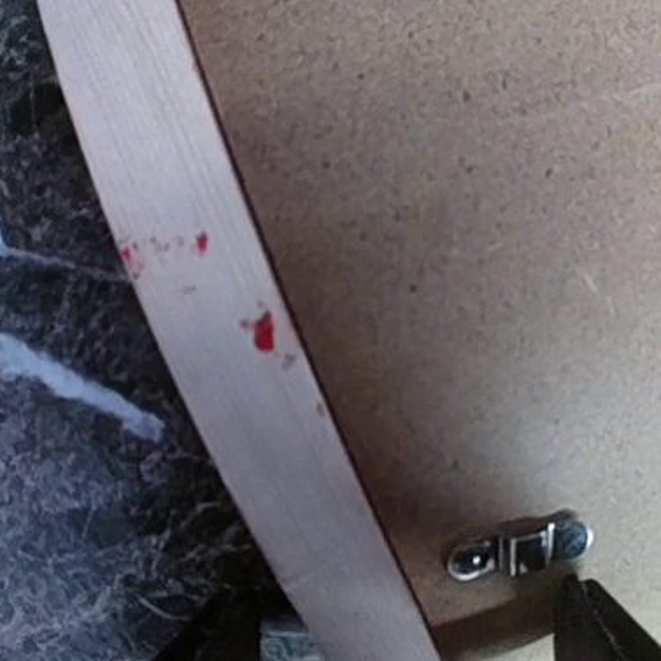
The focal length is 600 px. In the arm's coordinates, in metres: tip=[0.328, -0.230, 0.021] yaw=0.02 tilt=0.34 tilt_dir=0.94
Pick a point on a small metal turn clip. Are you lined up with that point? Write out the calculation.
Small metal turn clip: pixel (523, 547)
Where the gripper would land: (407, 615)
Error right in the picture ≈ 0.019 m
Error up in the picture ≈ 0.012 m
Picture right, in the arm's axes = (cos(yaw), sin(yaw)) = (cos(0.02), sin(0.02)) = (1.000, 0.020)
Picture up, in the arm's axes = (-sin(yaw), cos(yaw)) = (-0.020, 1.000)
Move = error right × picture right + error up × picture up = 0.019 × (1.000, 0.020) + 0.012 × (-0.020, 1.000) = (0.019, 0.012) m
New position = tip + move = (0.328, -0.230) + (0.019, 0.012) = (0.347, -0.218) m
Length of the move = √(0.019² + 0.012²) = 0.022 m
Lined up (within 0.02 m)? 0.022 ≥ 0.02, so no
